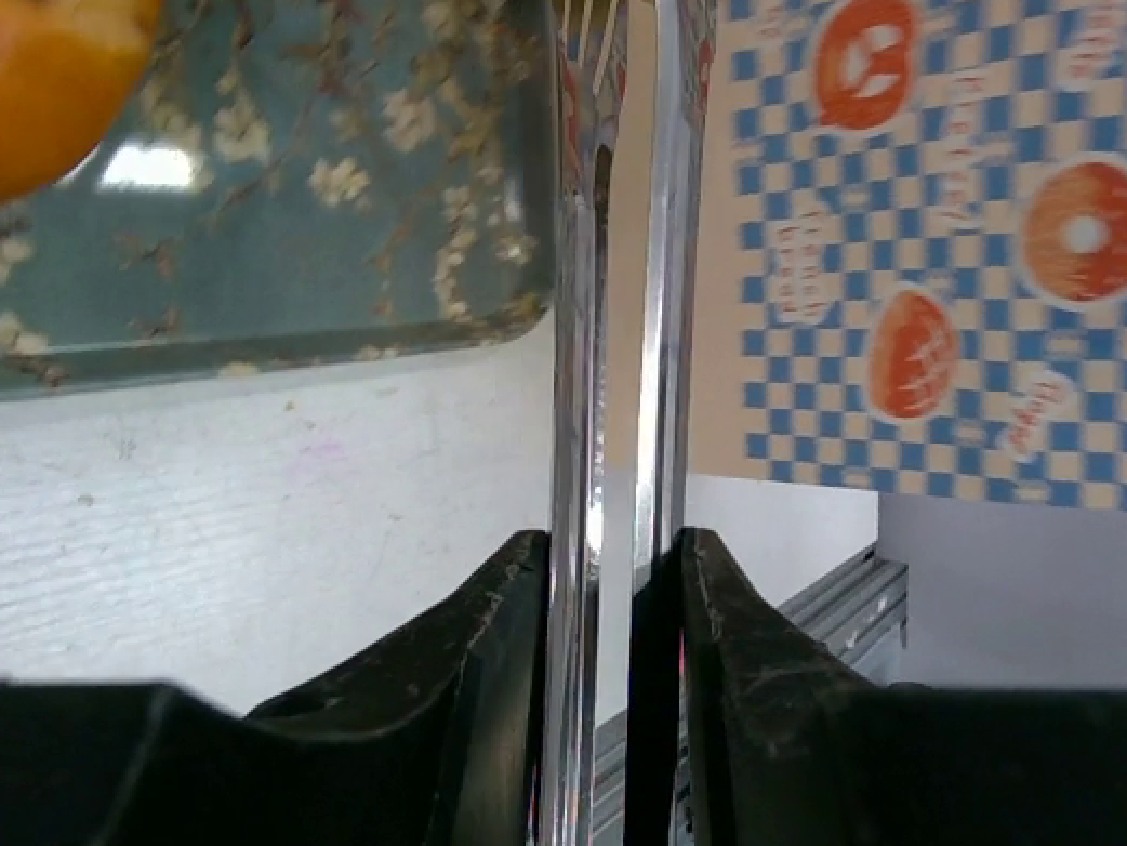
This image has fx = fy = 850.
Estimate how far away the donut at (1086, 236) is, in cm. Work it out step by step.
Actual size: about 4.8 cm
Opposite edges: (1078, 162), (1098, 301)
Size in pixels = sqrt((1098 - 1078)^2 + (301 - 162)^2) = 140 px
Distance from the camera = focal length * actual size / size in pixels = 850 * 4.8 / 140 = 29.1 cm
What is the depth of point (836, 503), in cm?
73.5
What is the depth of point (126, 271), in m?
0.266
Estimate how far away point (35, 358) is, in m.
0.248
